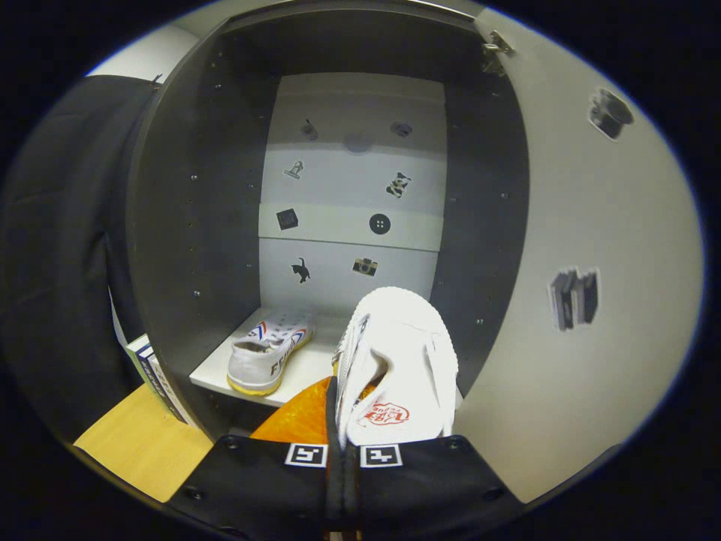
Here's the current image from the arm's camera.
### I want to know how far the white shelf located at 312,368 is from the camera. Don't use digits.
twenty-nine centimetres

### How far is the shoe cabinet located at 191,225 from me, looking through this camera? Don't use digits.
twenty-four centimetres

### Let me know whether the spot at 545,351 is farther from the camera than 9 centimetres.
yes

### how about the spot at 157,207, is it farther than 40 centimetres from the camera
no

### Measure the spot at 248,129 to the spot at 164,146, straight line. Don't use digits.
twenty centimetres

